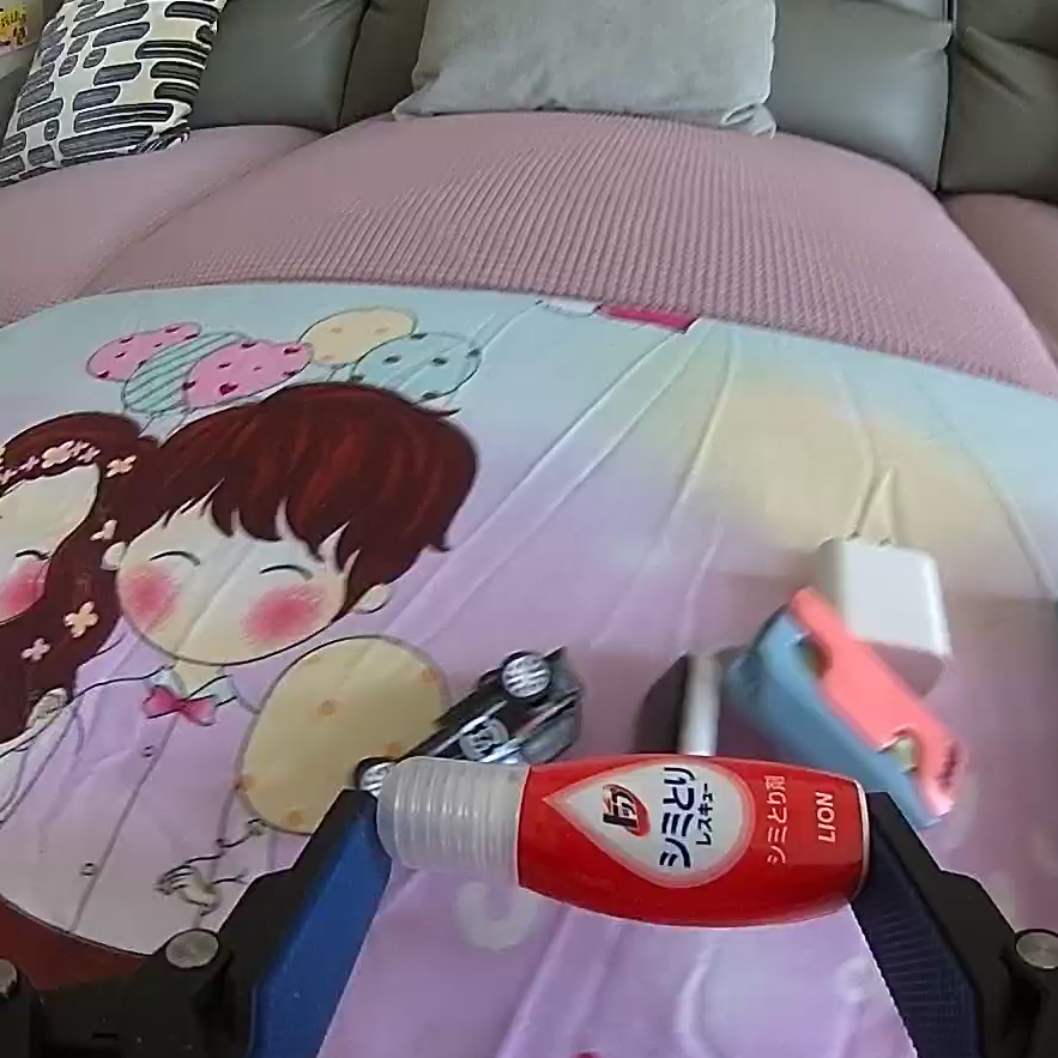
Input: Would the lens need a longer focus distance for the black toy car than for the bottle near (648,838)?
Output: yes
Input: Would an on-camera flash light the bottle near (648,838) more strongly than the black toy car?
Output: yes
